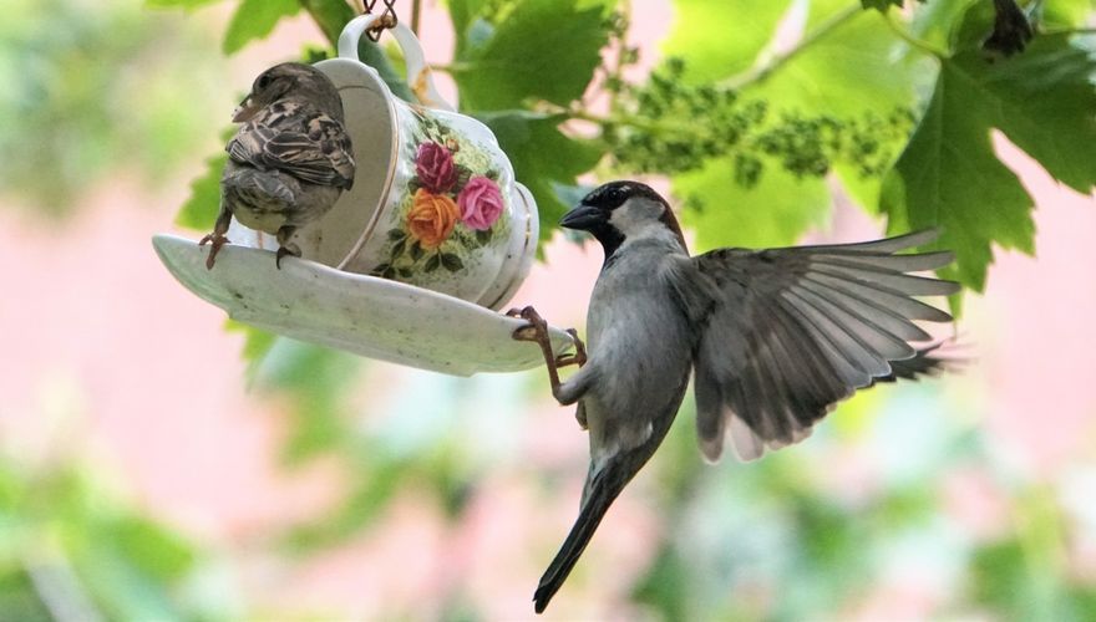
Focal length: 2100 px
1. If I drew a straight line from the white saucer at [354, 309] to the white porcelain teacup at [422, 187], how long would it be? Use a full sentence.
As the crow flies, the white saucer at [354, 309] to the white porcelain teacup at [422, 187] is 7.0 cm.
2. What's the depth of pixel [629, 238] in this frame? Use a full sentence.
Pixel [629, 238] sits 78.9 cm from the camera.
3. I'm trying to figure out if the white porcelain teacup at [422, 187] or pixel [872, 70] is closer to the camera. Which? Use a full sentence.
Checking the white porcelain teacup at [422, 187] against pixel [872, 70], the one with less depth is the white porcelain teacup at [422, 187].
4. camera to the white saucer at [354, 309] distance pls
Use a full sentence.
In camera coordinates, the white saucer at [354, 309] has a depth of 65.0 cm.
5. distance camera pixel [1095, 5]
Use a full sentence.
Pixel [1095, 5] lies at roughly 80.0 cm from the camera.
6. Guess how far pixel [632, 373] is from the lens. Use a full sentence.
The distance from the camera to pixel [632, 373] is 77.5 cm.
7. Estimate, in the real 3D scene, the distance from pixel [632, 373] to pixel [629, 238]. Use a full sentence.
Pixel [629, 238] lies at a distance from pixel [632, 373] of about 5.3 cm.
